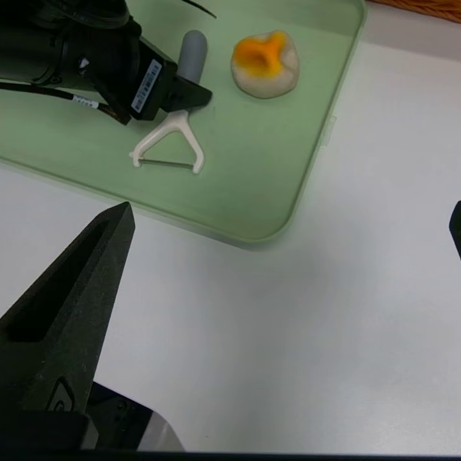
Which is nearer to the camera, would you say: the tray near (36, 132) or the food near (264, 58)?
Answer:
the food
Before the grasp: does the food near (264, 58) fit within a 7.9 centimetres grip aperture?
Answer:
yes
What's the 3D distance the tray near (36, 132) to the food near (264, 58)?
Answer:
roughly 240 millimetres
